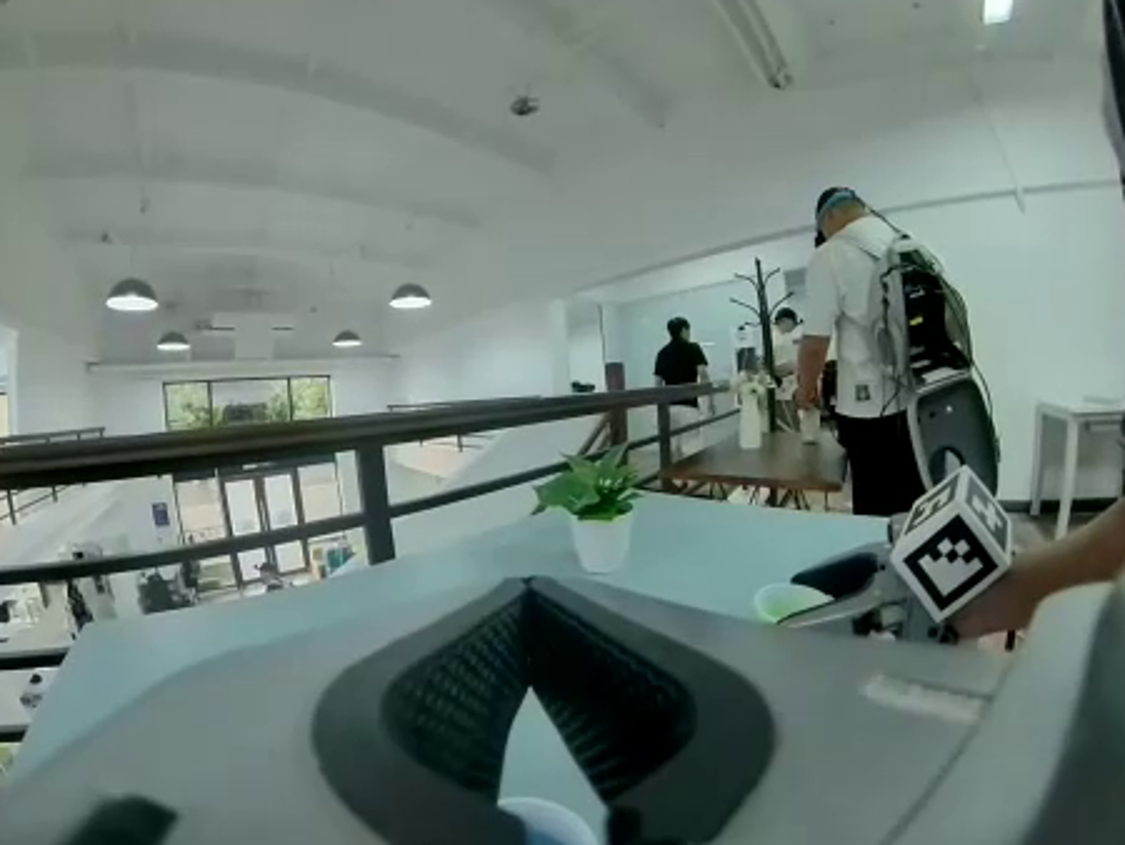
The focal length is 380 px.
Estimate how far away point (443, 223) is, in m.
5.04
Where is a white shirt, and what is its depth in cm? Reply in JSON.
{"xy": [866, 376], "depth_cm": 109.2}
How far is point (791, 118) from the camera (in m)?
2.27
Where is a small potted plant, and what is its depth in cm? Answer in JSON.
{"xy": [593, 491], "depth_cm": 55.0}
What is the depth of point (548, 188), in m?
4.31
